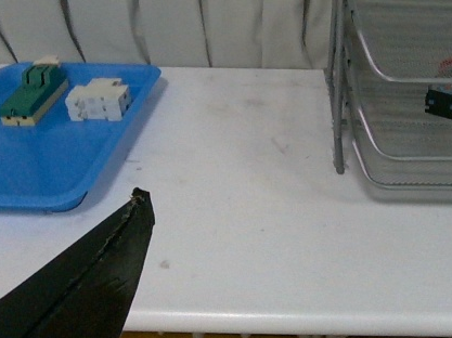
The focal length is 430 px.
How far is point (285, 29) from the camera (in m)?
0.695
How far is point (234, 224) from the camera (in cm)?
44.2
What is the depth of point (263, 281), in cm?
38.4
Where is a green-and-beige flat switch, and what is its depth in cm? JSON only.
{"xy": [33, 91], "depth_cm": 61.3}
